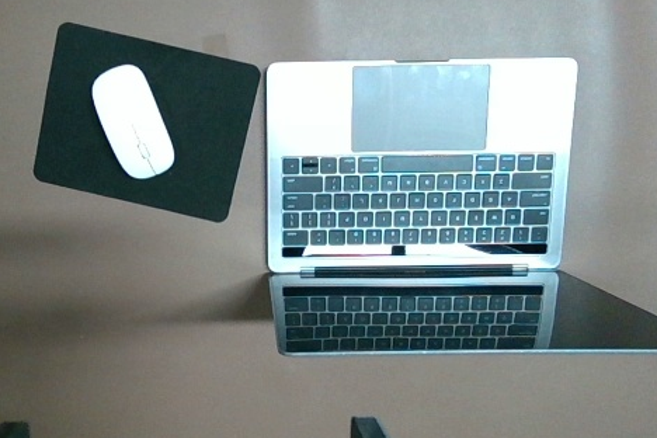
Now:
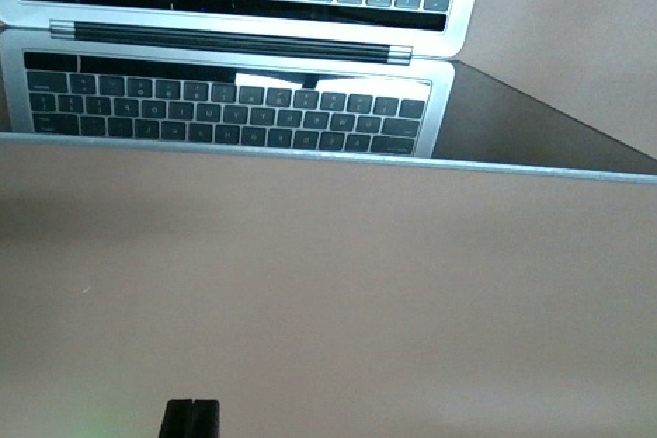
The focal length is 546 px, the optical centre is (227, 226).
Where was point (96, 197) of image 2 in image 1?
[321, 376]
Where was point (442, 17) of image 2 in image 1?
[544, 245]
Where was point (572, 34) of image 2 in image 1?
[632, 247]
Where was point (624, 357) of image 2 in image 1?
out of view
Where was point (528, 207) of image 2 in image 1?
[631, 363]
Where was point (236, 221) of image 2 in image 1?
[418, 387]
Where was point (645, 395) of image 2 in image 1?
out of view
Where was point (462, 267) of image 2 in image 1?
[590, 412]
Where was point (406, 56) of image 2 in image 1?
[524, 270]
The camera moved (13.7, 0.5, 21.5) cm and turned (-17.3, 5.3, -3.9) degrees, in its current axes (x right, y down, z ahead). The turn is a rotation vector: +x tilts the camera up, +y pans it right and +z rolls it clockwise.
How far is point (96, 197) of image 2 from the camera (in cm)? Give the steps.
Match in image 1: (321, 376)
Lens distortion: small
Without the rotation = (321, 376) rotated by (17.3, -5.3, 3.9) degrees = (262, 211)
Disparity in x = 262 - 96 = 166 px
Pixels from centre = 262 - 227 = 35 px
Depth = (focal length * move right - pixels from centre * move ahead) / disparity = (546 * 13.7 - 35 * 21.5) / 166 = (7480.2 - 752.5) / 166 = 6727.7 / 166 = 40.5 cm
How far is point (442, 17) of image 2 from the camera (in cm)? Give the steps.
Match in image 1: (544, 245)
Lens distortion: small
Without the rotation = (544, 245) rotated by (17.3, -5.3, 3.9) degrees = (491, 100)
Disparity in y = 100 - 17 = 83 px
Pixels from centre = 100 - 226 = -126 px
Depth = (focal length * move down - pixels from centre * move ahead) / disparity = (546 * 0.5 - (-126) * 21.5) / 83 = (273 - (-2709)) / 83 = 2982 / 83 = 35.9 cm
